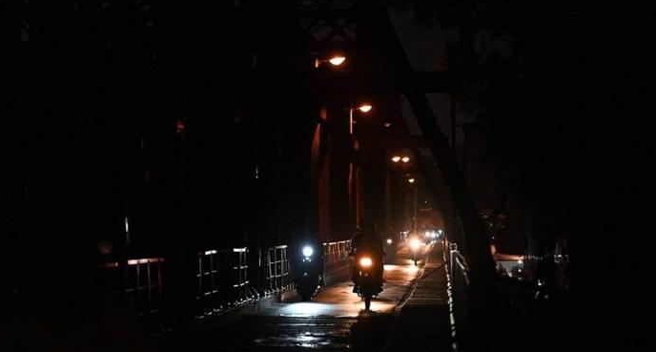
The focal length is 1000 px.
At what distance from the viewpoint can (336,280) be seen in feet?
117

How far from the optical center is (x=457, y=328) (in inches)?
518

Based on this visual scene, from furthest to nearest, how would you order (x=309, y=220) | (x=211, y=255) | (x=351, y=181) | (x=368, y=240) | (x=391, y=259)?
(x=391, y=259), (x=351, y=181), (x=309, y=220), (x=368, y=240), (x=211, y=255)

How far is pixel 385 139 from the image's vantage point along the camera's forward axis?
188ft

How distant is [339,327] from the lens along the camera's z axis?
55.9 ft

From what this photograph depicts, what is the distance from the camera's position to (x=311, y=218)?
91.5 ft

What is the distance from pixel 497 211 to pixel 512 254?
155ft

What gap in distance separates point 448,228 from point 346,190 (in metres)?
20.9

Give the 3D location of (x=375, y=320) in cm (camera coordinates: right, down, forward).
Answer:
(87, 268, 1858)

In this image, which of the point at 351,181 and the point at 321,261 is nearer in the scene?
the point at 321,261

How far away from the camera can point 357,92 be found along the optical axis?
2302 centimetres

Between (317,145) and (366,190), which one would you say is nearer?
(317,145)

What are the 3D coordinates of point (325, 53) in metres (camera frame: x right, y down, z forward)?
(-0.07, -3.73, 30.62)

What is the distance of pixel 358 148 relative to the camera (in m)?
57.2

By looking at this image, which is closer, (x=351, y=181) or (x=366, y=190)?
(x=351, y=181)

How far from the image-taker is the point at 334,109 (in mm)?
47951

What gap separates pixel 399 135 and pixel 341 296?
33198mm

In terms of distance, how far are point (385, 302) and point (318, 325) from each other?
6.84 metres

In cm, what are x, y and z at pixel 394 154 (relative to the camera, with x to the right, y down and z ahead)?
(482, -159, 7286)

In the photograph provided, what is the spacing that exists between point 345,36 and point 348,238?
22554mm

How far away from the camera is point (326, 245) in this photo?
35.4m

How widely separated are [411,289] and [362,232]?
838 centimetres

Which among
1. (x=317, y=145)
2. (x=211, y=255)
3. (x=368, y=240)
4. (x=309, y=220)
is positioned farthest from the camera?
(x=317, y=145)
